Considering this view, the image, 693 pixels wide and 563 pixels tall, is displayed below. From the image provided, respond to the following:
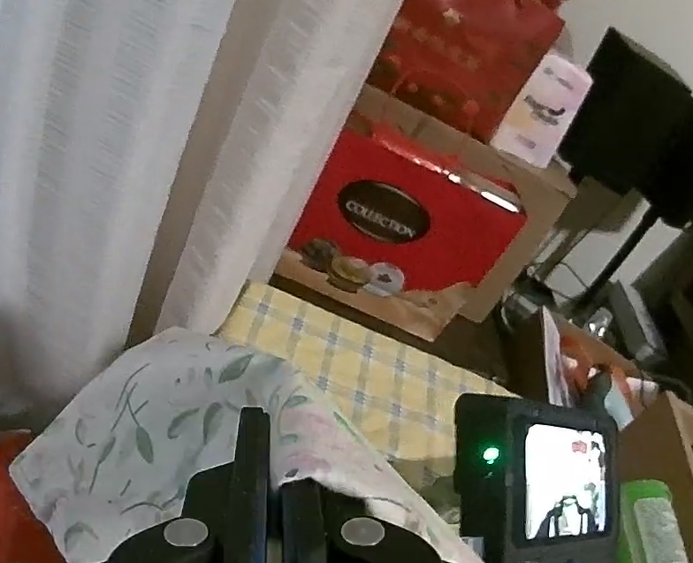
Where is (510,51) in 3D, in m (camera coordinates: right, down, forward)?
(0.218, -0.292, 0.639)

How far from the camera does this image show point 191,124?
0.936ft

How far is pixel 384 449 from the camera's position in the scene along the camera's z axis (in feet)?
1.198

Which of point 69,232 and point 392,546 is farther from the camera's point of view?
point 69,232

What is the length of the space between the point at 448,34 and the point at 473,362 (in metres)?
0.464

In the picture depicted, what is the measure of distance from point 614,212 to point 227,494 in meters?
1.235

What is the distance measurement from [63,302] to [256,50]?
212mm

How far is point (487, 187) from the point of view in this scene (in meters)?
0.656

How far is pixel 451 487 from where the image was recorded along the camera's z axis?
1.037ft

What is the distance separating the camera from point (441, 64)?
25.67 inches

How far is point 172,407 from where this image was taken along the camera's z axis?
5.75 inches

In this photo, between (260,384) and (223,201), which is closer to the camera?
(260,384)

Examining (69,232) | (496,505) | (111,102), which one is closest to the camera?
(496,505)

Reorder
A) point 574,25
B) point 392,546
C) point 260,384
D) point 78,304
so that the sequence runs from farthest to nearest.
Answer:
point 574,25 > point 78,304 > point 260,384 > point 392,546

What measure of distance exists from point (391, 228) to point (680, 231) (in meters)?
0.894

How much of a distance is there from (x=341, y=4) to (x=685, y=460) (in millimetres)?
411

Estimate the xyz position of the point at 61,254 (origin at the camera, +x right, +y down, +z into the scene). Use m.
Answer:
(-0.177, -0.017, 0.308)

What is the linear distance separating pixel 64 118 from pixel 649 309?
1.261m

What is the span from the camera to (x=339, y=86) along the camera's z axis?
299 mm

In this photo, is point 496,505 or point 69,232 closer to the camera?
point 496,505

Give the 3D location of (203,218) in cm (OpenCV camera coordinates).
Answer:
(-8.9, -4.0, 33.2)

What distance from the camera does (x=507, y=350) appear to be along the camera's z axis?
91.8 cm

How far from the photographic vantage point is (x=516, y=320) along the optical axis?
106.1 centimetres
